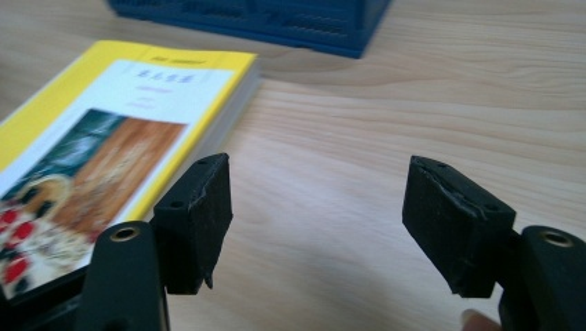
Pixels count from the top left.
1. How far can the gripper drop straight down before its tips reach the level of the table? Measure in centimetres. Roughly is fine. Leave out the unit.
4
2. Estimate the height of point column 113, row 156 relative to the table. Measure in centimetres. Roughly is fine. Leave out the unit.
2
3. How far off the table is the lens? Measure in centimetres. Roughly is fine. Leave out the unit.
14
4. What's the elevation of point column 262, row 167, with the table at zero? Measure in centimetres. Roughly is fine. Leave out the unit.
0
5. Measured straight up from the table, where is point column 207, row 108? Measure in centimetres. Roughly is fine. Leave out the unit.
2
